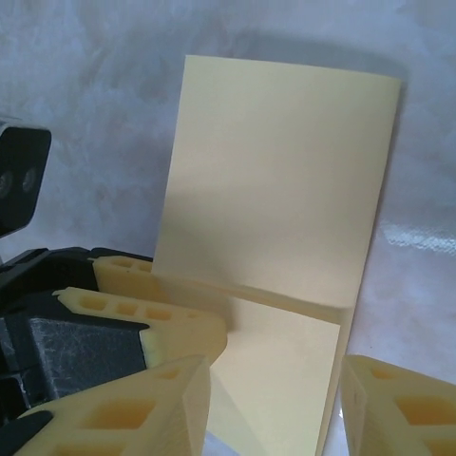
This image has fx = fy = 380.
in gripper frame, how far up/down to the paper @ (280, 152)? 3.5 centimeters up.
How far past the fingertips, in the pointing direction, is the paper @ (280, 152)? 8.2 centimeters.
